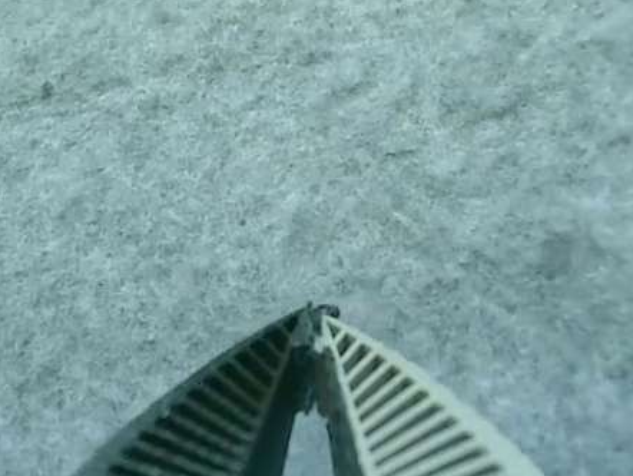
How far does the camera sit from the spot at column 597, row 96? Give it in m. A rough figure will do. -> The camera is 0.16 m from the spot at column 597, row 96.
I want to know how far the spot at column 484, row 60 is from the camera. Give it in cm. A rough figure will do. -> I'd say 17 cm.
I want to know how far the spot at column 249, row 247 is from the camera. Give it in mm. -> Around 177 mm.
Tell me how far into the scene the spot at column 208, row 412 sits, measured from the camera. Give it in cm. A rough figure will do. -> Roughly 10 cm from the viewpoint.
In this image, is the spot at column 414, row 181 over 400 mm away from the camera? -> no
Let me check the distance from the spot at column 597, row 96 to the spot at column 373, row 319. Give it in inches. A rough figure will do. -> They're about 3 in apart.
